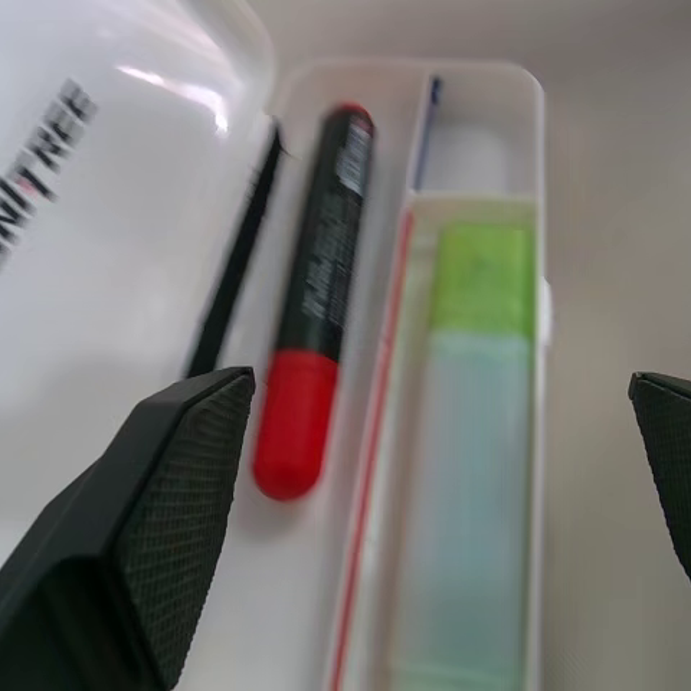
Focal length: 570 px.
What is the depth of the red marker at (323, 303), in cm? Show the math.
Physical size ≈ 1.5 cm
Edge pixels: (287, 297), (345, 307)
Size in the image = √((345 − 287)² + (307 − 297)²) = 59 px
Depth = focal length × physical size / size in the image = 570 × 1.5 / 59 = 14.5 cm
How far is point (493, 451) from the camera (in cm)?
12.8
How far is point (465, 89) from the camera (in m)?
0.19
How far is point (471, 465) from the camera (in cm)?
12.7
